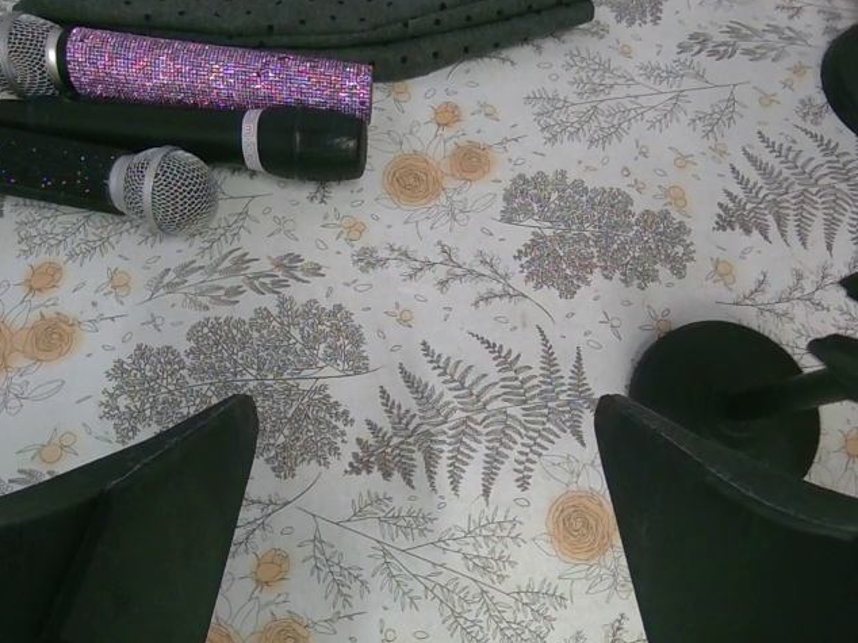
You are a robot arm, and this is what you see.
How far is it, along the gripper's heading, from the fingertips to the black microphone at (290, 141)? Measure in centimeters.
22.0
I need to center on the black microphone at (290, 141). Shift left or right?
left
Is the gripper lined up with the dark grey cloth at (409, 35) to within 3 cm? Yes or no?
no
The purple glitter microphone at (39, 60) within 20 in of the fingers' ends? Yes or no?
yes
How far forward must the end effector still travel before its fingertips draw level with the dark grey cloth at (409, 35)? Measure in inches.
12.6
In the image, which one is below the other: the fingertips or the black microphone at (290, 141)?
the fingertips
